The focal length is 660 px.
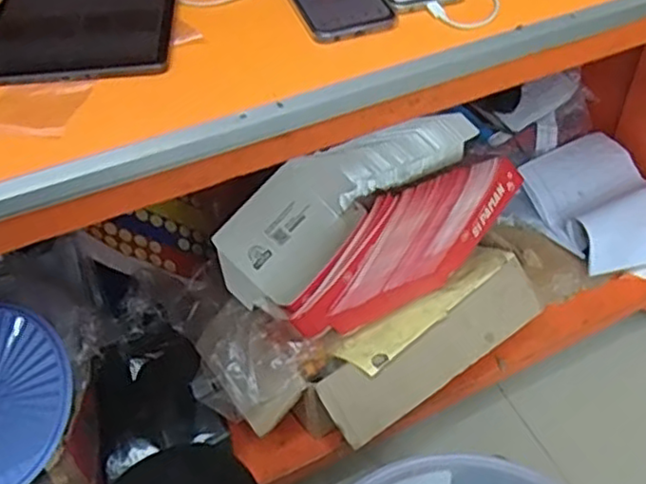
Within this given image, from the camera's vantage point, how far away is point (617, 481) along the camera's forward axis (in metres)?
1.31

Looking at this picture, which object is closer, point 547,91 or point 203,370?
point 203,370

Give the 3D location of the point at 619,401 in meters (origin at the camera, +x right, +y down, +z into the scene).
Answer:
(0.634, 0.342, 1.382)

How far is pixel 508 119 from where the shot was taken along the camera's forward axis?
1319mm

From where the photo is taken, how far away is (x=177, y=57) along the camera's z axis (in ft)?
1.89

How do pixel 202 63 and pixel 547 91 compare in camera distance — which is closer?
pixel 202 63

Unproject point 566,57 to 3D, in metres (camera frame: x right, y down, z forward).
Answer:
(0.234, -0.177, 0.616)

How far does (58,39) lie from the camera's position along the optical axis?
593mm

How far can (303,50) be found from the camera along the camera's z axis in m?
0.59

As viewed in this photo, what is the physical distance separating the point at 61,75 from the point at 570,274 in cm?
97.9

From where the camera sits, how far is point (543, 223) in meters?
1.23

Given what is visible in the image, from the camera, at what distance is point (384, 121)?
1.910 feet

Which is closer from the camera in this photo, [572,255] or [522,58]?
[522,58]

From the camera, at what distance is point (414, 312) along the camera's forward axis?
101.3cm

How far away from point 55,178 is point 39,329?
19.56 inches

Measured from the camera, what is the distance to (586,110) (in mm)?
1442

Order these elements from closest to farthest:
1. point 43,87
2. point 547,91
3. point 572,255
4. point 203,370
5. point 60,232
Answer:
point 60,232
point 43,87
point 203,370
point 572,255
point 547,91

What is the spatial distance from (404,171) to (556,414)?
2.049 ft

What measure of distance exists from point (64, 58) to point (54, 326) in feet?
1.46

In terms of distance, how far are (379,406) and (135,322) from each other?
1.419 feet

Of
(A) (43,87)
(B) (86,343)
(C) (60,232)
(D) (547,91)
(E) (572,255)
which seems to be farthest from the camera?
(D) (547,91)

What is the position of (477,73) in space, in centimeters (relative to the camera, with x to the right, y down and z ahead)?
(13.9, -15.1, 58.0)

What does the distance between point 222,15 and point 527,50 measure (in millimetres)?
288
